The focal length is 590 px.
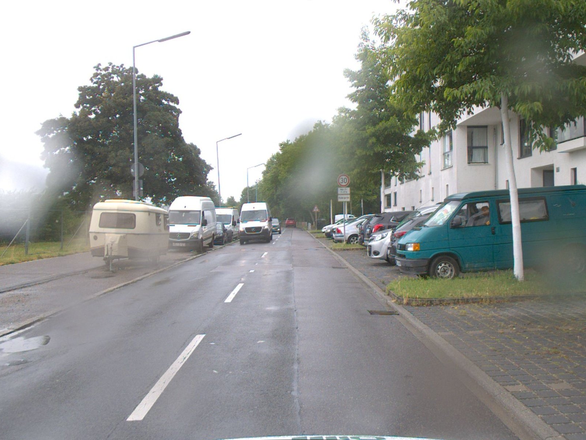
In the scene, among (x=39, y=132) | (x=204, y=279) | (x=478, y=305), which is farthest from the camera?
(x=39, y=132)

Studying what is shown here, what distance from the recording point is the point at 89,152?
6139 centimetres

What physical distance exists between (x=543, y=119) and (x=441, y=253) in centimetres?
339

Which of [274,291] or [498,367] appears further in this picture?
[274,291]

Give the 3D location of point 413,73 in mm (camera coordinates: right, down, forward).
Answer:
(2306, -2668, 11229)

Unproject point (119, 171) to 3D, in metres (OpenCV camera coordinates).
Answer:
(-17.20, -4.63, 59.07)

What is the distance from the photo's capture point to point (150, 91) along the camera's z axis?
63.4 meters

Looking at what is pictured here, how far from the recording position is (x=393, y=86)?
13271 millimetres

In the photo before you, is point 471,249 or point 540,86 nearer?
point 540,86

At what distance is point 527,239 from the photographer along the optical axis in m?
12.8

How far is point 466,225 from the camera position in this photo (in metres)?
12.8

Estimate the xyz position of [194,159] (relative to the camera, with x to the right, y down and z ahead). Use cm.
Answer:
(-1041, -610, 6257)

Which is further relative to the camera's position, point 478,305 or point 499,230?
point 499,230

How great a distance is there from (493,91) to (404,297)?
3690 mm

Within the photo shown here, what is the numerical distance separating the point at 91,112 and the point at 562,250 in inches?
2392

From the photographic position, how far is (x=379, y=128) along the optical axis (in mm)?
27575

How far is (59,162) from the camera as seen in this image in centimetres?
6011

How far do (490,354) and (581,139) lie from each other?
68.2ft

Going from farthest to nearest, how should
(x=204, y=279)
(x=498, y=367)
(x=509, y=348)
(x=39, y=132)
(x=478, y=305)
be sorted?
(x=39, y=132), (x=204, y=279), (x=478, y=305), (x=509, y=348), (x=498, y=367)

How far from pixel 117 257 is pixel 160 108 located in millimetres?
45329

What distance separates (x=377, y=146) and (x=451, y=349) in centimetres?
2048

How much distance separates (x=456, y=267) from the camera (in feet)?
42.0

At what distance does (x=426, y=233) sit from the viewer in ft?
42.0
